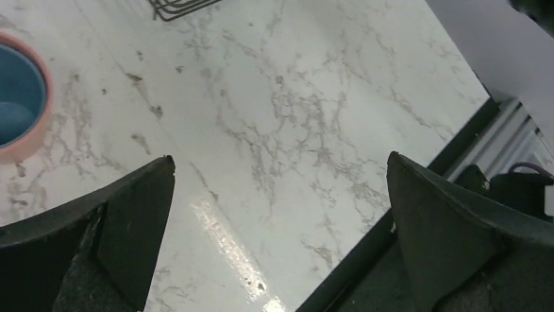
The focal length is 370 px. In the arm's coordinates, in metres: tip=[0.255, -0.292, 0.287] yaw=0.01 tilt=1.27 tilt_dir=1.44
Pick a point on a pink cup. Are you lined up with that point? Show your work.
Pink cup: pixel (0, 103)
Going straight down, the gripper lands at: (172, 222)
Offset right in the image: about -0.166 m
Offset up in the image: about 0.097 m
Image right, in the arm's axes = (cos(yaw), sin(yaw)) = (cos(0.01), sin(0.01)) = (1.000, 0.010)
Image up, in the arm's axes = (-sin(yaw), cos(yaw)) = (-0.010, 1.000)
Move = offset right * image right + offset up * image up = -0.166 * (1.000, 0.010) + 0.097 * (-0.010, 1.000) = (-0.167, 0.095) m
New position = tip + move = (0.255, -0.292) + (-0.167, 0.095) = (0.088, -0.197) m
Length of the move = sqrt((-0.167)^2 + 0.095^2) = 0.192 m
Lined up (within 0.02 m)? 0.192 >= 0.02, so no
